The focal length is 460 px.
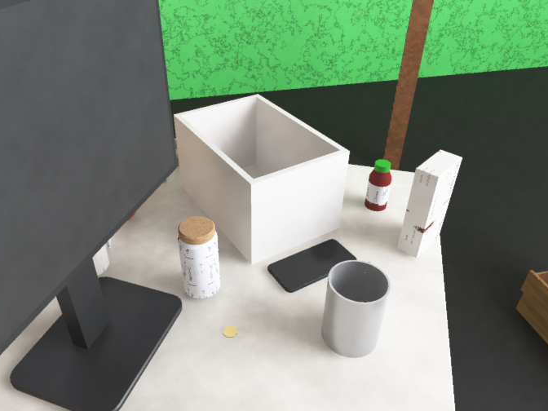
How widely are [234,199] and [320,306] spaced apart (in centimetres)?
22.7

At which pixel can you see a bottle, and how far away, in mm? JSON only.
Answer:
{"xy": [378, 186], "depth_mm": 922}

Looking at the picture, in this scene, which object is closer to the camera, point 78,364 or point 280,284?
point 78,364

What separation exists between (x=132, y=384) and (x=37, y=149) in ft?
1.09

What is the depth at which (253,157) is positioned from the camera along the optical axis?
1081mm

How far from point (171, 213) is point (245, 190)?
0.831ft

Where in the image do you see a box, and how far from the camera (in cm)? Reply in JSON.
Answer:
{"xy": [428, 202], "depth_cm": 77.5}

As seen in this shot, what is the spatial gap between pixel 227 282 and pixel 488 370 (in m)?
1.31

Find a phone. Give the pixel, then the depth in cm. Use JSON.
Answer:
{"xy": [308, 265], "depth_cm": 80.9}

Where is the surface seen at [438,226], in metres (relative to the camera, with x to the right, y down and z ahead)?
(0.301, 0.038, 0.864)

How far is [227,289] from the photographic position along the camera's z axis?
2.516ft

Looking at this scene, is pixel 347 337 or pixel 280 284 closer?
pixel 347 337

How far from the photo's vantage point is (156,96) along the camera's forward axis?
0.68 m

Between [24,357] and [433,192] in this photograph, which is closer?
[24,357]

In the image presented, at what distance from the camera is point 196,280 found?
0.72 m

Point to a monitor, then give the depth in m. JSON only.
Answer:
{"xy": [22, 196], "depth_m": 0.462}

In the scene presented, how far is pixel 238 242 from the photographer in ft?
2.75

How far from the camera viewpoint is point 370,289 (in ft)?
2.25

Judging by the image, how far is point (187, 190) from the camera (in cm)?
99.4

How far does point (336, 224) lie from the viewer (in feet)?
2.95

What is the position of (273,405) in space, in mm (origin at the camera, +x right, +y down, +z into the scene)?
(-1, 261, 603)
